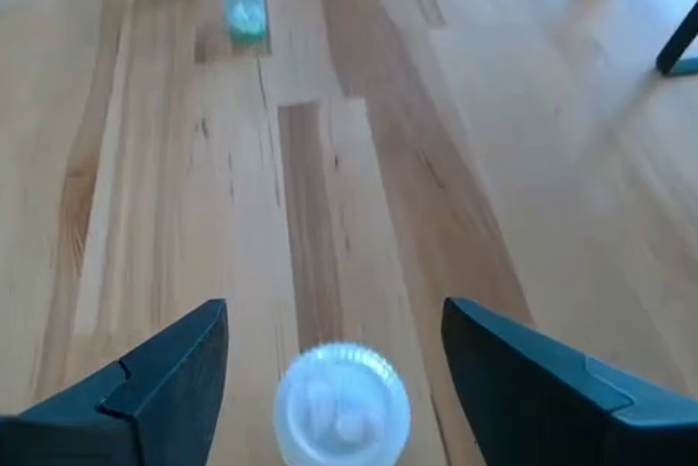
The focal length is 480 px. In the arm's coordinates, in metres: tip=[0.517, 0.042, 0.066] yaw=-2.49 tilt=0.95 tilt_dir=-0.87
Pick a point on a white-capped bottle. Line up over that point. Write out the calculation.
White-capped bottle: at (343, 418)
Going straight down, the gripper lands at: (340, 399)
Error right in the picture ≈ -0.001 m
Error up in the picture ≈ -0.019 m
Picture right, in the arm's axes = (cos(yaw), sin(yaw)) = (cos(-2.49), sin(-2.49)) = (-0.795, -0.606)
Picture up, in the arm's axes = (-sin(yaw), cos(yaw)) = (0.606, -0.795)
Move = error right * picture right + error up * picture up = -0.001 * (-0.795, -0.606) + (-0.019) * (0.606, -0.795) = (-0.011, 0.016) m
Goal = tip + move = (0.517, 0.042) + (-0.011, 0.016) = (0.506, 0.058) m
Distance to move = sqrt((-0.011)^2 + 0.016^2) = 0.019 m
Lined up before the move (within 0.02 m)? 0.019 < 0.02, so yes
